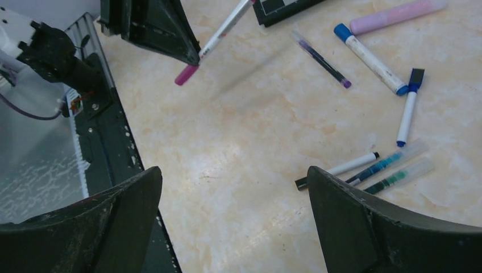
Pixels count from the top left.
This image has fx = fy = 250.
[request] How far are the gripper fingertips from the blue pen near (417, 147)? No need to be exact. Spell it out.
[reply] Twenty-four centimetres
